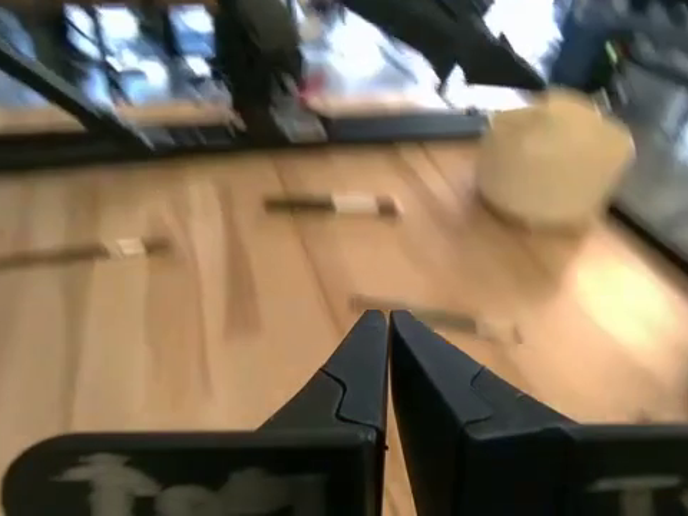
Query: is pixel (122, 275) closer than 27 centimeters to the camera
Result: no
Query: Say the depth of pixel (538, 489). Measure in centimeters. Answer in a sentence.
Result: The estimated depth of pixel (538, 489) from the camera is 4.3 centimeters.
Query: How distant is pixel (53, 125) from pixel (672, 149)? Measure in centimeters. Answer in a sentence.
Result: From pixel (672, 149) to pixel (53, 125) it is 314.3 centimeters.
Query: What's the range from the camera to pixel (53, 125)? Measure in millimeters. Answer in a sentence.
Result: Pixel (53, 125) appears at a camera distance of 558 millimeters.
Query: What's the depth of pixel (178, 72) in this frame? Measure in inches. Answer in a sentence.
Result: In this image, the depth of pixel (178, 72) is roughly 102.3 inches.
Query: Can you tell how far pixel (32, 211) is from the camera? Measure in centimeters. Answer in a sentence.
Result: From the lens, pixel (32, 211) is about 45.3 centimeters away.
